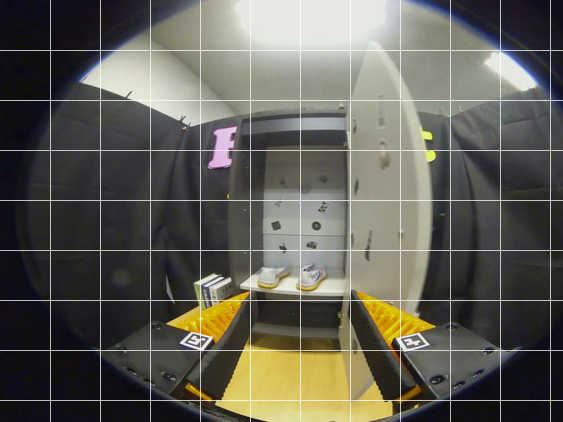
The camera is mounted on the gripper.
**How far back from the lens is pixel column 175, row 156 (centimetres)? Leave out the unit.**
106.8

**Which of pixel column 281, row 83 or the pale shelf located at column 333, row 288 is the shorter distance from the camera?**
pale shelf located at column 333, row 288

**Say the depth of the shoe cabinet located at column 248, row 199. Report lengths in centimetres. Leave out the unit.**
66.6

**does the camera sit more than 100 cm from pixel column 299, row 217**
No.

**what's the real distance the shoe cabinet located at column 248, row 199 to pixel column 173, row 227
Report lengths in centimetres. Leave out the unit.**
63.2

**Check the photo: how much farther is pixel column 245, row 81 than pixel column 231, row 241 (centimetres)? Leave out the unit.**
104.7

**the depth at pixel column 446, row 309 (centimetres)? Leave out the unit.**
59.9

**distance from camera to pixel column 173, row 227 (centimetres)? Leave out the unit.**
99.2

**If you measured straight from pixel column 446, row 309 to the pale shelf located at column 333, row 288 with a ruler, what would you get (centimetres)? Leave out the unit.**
78.8

